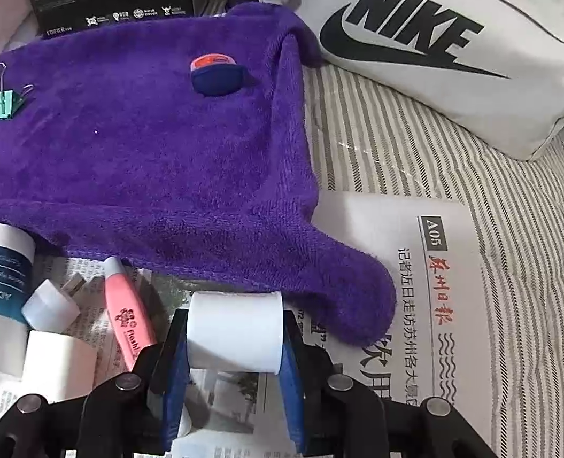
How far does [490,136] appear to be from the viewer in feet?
0.709

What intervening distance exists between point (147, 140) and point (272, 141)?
0.259 ft

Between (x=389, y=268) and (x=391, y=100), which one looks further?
(x=391, y=100)

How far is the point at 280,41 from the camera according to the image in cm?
21.1

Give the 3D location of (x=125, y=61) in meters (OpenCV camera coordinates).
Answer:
(-0.131, -0.149, 0.237)

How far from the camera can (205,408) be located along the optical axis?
117 mm

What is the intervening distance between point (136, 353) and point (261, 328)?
2.19 inches

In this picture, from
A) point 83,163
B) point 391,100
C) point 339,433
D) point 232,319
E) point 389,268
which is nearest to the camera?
point 339,433

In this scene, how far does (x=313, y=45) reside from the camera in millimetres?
232

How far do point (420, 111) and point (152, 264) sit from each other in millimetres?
224

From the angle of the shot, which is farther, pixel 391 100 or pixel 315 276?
pixel 391 100

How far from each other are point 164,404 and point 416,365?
0.110 metres

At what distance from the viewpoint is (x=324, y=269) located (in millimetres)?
120

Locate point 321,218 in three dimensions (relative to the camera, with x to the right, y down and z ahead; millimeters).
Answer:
(20, -5, 165)

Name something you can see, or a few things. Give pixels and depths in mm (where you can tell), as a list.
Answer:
- pink tube (125, 320): 122 mm
- striped bedding (547, 301)
- blue-and-pink eraser (217, 74): 201 mm
- white cylinder (234, 334): 100 mm
- teal binder clip (0, 101): 194 mm
- grey Nike bag (441, 7): 162 mm

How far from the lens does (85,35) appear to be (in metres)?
0.222

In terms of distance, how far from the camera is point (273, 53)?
21.4 cm

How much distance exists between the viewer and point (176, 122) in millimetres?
197
